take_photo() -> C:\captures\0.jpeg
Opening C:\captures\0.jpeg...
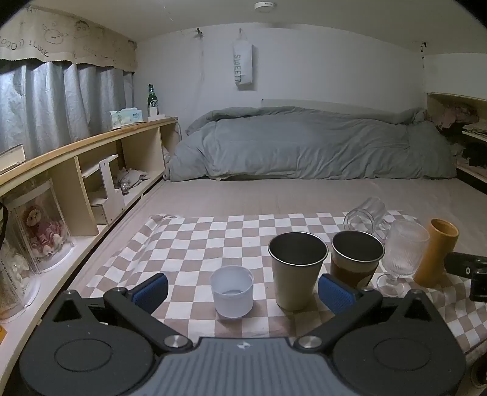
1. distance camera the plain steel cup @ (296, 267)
287 millimeters
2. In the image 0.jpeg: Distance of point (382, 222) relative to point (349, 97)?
1206 millimeters
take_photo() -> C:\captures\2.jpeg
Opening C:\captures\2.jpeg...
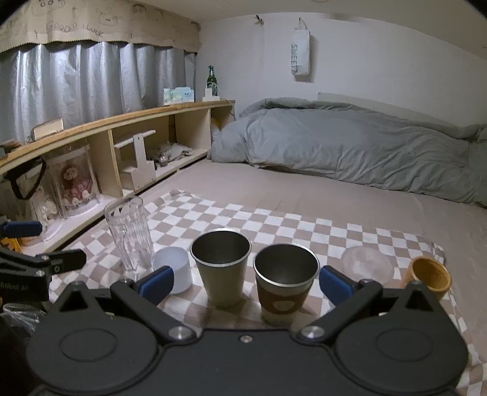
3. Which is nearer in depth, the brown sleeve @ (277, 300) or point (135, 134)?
the brown sleeve @ (277, 300)
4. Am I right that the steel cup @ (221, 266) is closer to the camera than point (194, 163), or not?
yes
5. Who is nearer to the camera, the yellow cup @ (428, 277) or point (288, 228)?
the yellow cup @ (428, 277)
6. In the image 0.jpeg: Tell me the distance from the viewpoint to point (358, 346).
53 millimeters
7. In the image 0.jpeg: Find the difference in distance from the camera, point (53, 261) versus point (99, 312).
378 millimeters
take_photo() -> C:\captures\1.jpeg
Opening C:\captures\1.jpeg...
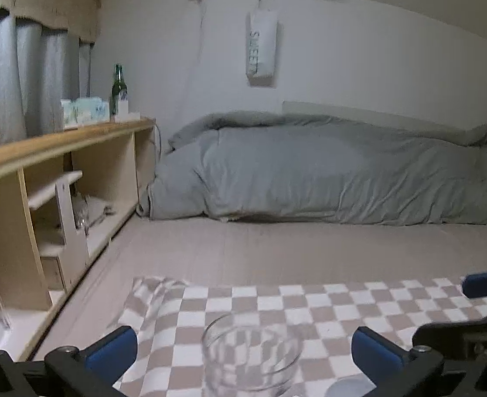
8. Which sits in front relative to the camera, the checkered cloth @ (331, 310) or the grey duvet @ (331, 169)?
the checkered cloth
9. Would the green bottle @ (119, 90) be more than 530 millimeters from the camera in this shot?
yes
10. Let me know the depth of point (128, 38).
1302 millimeters
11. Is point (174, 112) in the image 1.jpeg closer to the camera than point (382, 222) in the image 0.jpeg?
no
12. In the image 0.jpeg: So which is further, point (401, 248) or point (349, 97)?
point (349, 97)
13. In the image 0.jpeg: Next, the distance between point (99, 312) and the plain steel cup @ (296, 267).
247 millimeters
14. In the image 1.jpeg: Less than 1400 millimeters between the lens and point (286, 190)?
yes
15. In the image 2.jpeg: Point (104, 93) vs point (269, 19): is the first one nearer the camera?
yes
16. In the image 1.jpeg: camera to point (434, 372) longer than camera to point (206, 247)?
no
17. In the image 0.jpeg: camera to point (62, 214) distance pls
546 millimeters
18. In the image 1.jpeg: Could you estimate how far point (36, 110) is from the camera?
940 millimeters
